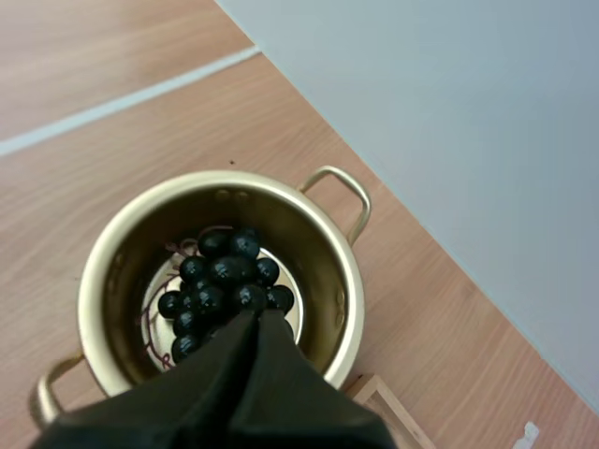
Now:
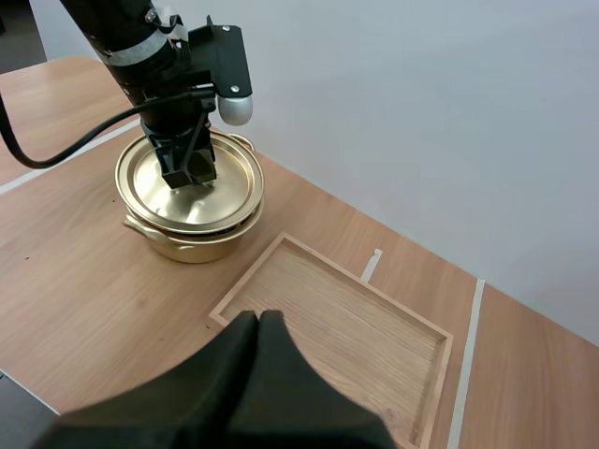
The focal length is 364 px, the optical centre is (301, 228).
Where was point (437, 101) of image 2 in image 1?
out of view
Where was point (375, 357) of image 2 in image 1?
out of view
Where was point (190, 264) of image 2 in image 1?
hidden
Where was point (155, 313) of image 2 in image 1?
out of view
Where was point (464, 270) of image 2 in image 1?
out of view
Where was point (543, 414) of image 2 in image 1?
out of view
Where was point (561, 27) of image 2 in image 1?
out of view
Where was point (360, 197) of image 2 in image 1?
[529, 314]
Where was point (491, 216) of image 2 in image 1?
out of view
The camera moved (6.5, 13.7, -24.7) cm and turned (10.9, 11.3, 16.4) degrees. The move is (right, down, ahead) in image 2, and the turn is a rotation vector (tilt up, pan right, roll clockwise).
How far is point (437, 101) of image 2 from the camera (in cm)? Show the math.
Same point in image 1: out of view, so can't triangulate
Depth by eye ≈ 44.2 cm
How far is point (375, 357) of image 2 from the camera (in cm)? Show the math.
Same point in image 1: out of view, so can't triangulate
Depth by eye ≈ 42.5 cm
